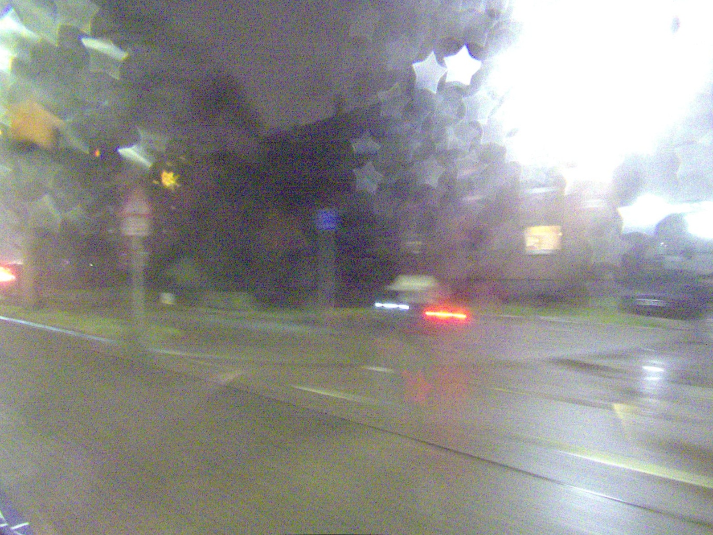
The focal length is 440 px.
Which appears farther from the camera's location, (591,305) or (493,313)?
(591,305)

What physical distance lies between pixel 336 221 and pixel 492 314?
19.5 feet

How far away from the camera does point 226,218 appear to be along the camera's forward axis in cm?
1601

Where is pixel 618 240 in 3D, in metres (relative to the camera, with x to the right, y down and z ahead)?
(10.10, -1.03, 17.68)

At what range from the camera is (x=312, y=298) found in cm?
1596

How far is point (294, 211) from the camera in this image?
50.4 ft

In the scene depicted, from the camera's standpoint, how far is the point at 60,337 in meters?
11.4

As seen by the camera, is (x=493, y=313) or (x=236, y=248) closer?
(x=493, y=313)

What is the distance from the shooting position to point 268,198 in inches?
597

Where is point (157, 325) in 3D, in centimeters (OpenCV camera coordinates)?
(-590, 166, 1289)

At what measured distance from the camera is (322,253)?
578 inches

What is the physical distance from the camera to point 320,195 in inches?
613

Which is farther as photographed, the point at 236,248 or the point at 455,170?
the point at 455,170

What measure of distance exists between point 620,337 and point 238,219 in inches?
444

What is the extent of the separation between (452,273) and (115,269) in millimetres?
36756

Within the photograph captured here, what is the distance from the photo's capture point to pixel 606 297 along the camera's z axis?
1766 cm

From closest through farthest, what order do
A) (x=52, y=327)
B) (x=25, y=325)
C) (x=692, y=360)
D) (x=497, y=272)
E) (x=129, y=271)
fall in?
1. (x=692, y=360)
2. (x=52, y=327)
3. (x=25, y=325)
4. (x=497, y=272)
5. (x=129, y=271)

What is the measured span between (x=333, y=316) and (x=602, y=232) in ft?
39.9

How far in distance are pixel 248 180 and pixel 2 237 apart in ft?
66.2

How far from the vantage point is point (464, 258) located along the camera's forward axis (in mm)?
18933

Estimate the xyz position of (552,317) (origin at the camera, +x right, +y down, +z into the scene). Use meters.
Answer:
(5.82, 1.45, 13.55)

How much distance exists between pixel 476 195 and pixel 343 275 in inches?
558

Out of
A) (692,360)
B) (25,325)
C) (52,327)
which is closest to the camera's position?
(692,360)
